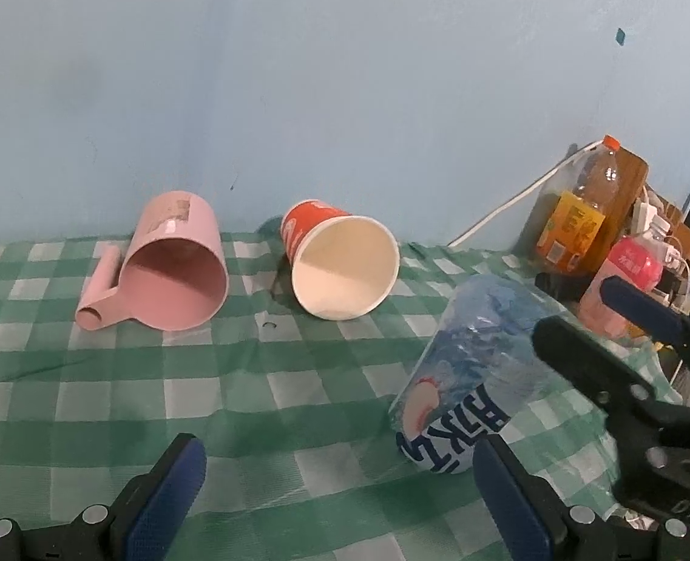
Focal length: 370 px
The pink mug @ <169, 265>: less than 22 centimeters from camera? No
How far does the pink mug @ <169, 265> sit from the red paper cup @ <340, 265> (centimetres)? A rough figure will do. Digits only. 16
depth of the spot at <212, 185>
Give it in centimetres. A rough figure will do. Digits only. 35
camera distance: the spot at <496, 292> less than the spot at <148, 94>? Yes
